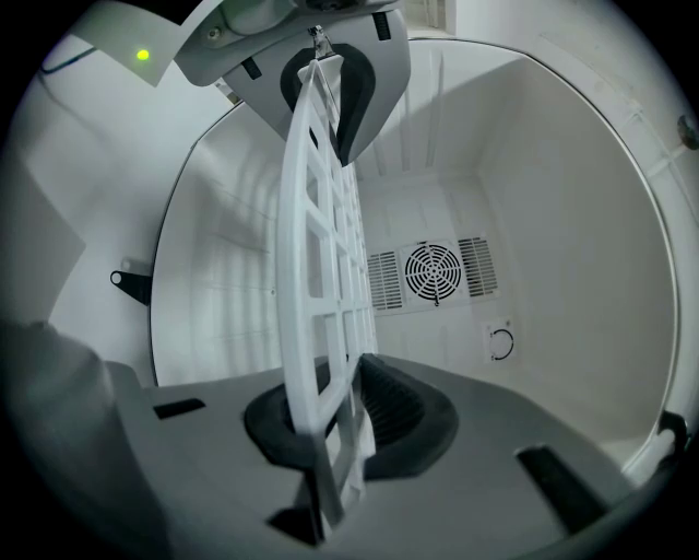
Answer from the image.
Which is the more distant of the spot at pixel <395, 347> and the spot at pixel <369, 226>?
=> the spot at pixel <369, 226>
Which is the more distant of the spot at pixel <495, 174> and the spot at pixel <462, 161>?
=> the spot at pixel <462, 161>
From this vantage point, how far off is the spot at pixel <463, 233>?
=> 22.3 cm
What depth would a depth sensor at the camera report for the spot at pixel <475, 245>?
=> 21.6 cm
